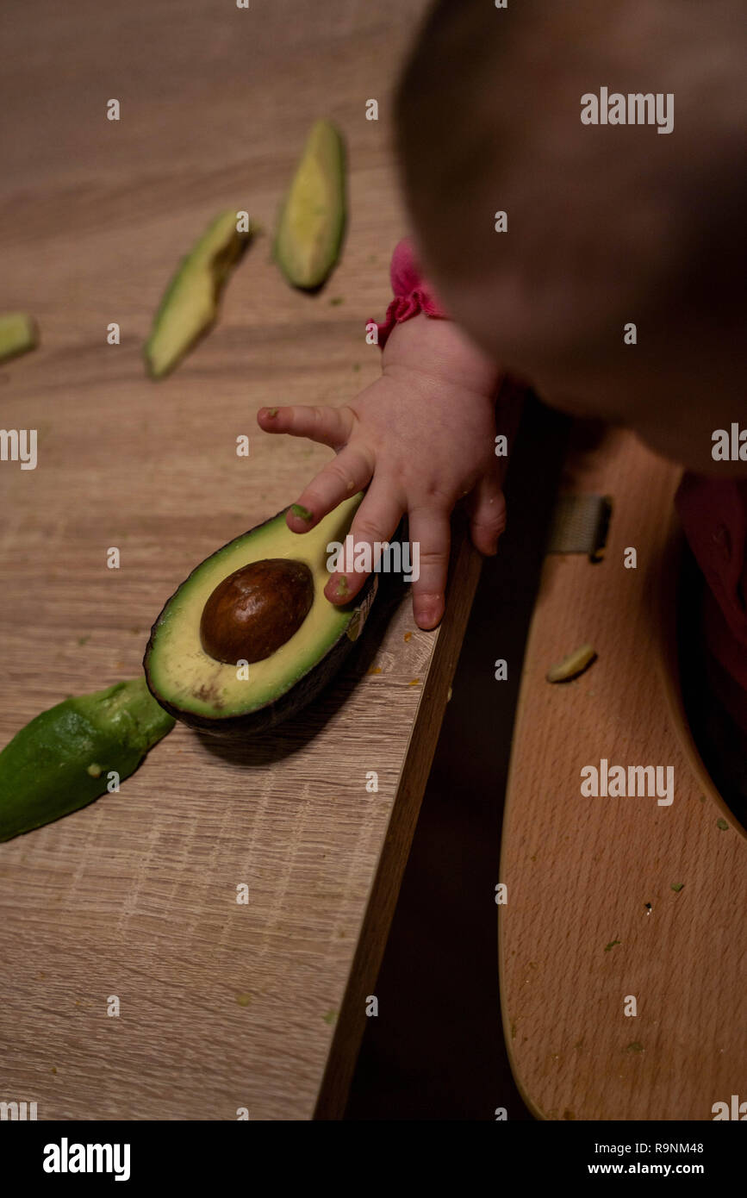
[request] For my lab report, what is the width of the avocado half? Answer in centimetres.
[reply] Roughly 5.5 cm
